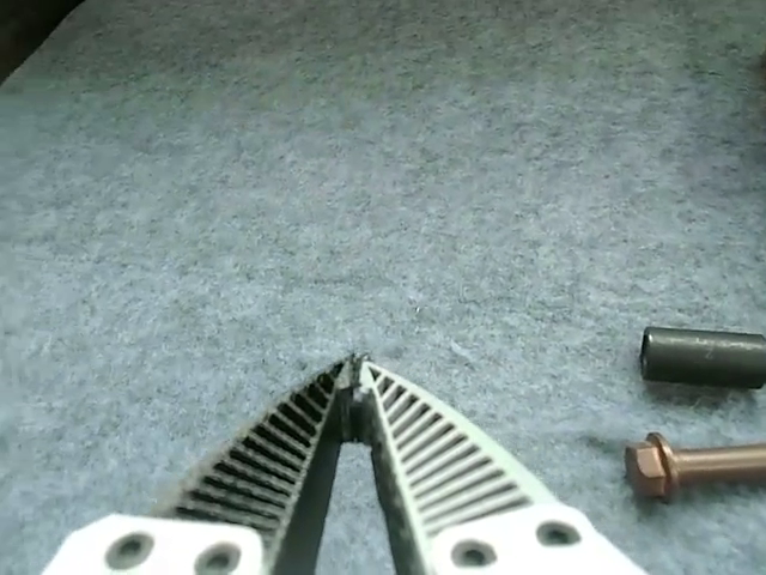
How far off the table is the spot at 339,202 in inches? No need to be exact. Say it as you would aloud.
zero inches
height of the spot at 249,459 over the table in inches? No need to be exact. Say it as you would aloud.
four inches
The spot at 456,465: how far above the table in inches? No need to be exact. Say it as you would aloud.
four inches
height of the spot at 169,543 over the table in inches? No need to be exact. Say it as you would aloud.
five inches
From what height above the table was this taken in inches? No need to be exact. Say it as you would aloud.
seven inches
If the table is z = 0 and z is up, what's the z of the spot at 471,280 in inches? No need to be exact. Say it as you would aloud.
zero inches
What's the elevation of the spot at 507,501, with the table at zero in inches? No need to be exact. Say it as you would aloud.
four inches
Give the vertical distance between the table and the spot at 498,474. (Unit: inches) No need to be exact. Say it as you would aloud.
four inches
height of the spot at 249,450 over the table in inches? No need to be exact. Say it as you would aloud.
four inches
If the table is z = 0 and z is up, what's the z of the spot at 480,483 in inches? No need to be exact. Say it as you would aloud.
four inches
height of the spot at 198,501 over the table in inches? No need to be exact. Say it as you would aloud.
four inches
